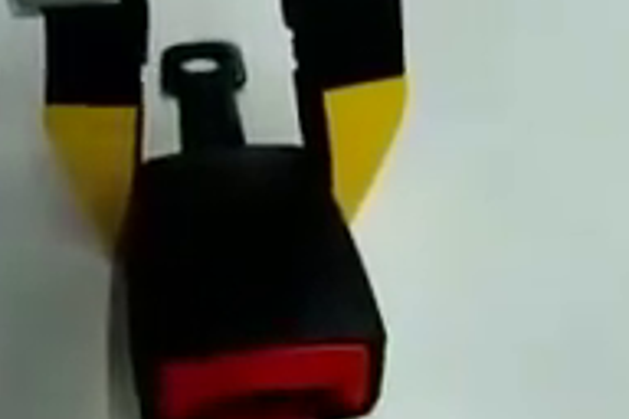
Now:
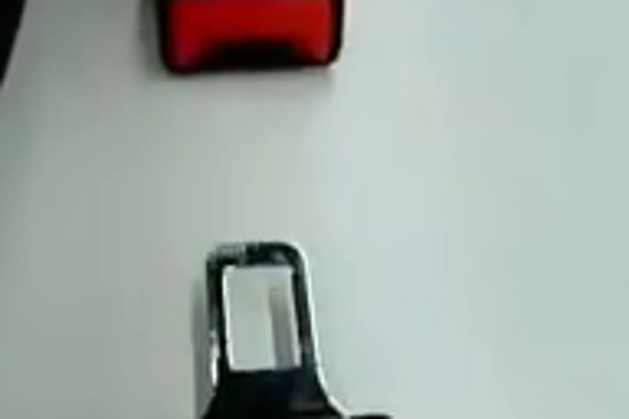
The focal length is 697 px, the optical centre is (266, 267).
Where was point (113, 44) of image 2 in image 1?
[79, 368]
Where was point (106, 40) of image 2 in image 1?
[70, 362]
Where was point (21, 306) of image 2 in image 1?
out of view
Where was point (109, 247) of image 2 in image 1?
out of view
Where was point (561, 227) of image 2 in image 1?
out of view
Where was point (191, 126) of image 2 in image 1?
out of view
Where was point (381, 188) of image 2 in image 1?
out of view
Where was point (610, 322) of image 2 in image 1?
out of view
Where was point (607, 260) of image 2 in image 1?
out of view
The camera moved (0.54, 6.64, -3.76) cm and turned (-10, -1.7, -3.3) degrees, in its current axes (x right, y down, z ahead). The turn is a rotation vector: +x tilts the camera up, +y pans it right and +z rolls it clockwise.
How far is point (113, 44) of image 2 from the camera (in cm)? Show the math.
Match in image 1: (79, 368)
Lens distortion: too large to triangulate
Estimated depth: about 20.5 cm
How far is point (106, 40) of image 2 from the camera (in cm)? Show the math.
Match in image 1: (70, 362)
Lens distortion: too large to triangulate
Estimated depth: about 20.6 cm
